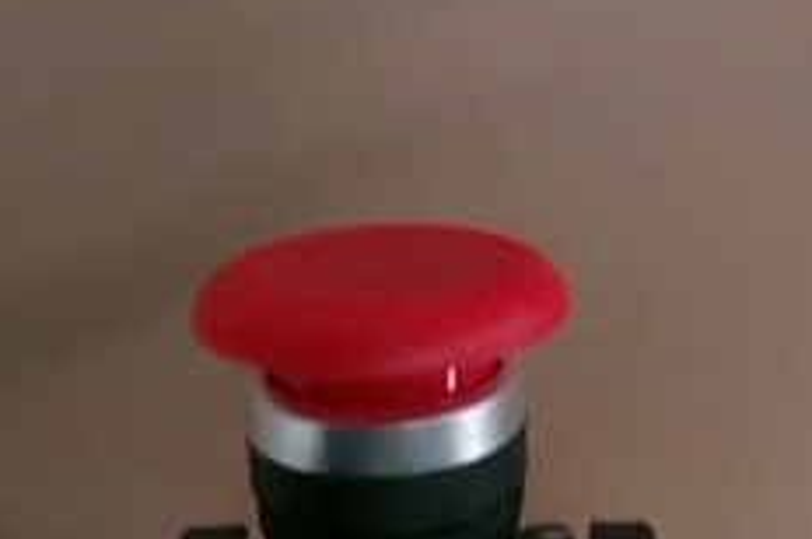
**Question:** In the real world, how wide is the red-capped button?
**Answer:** 40 mm, roughly.

